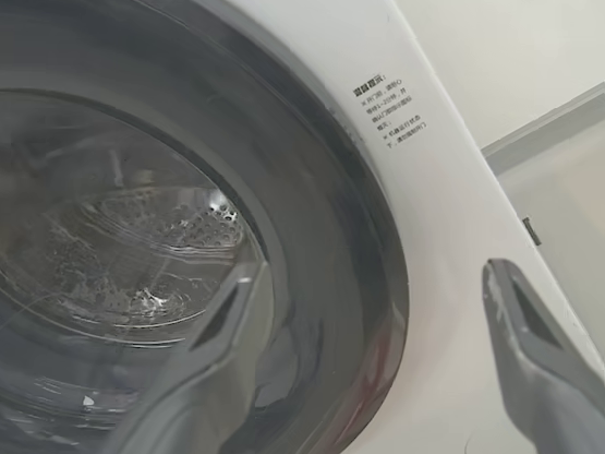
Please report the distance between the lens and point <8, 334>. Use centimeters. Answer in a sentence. It's 47.6 centimetres away.
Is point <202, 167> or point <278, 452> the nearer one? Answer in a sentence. The closer one is point <202, 167>.
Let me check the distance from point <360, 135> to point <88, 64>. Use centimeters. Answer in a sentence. It comes to 15.3 centimetres.
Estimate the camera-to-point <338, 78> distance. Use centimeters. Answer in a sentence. I'd estimate 31.6 centimetres.
